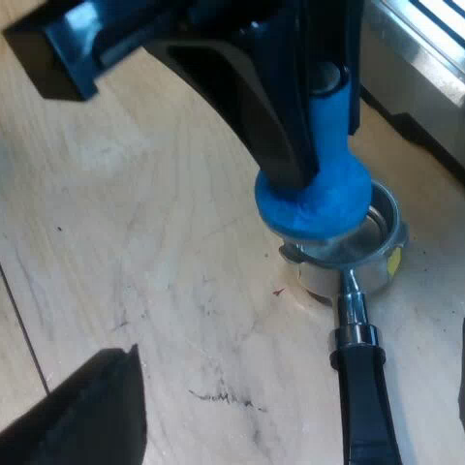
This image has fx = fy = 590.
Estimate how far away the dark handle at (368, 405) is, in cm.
26.4
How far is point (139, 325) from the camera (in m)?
0.309
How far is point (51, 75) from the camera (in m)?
0.146
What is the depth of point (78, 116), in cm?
39.0
